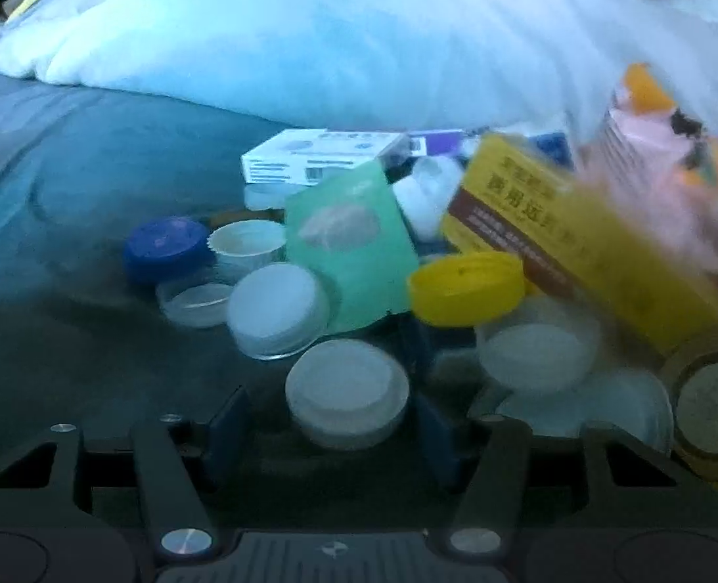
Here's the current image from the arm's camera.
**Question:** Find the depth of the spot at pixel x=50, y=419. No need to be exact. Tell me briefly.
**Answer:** Estimated at 15 centimeters.

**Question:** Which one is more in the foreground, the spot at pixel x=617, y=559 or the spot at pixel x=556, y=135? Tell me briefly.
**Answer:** Closer: the spot at pixel x=617, y=559

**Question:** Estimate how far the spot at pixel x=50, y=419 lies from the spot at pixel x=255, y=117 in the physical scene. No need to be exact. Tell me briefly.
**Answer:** My estimate is 37 centimeters.

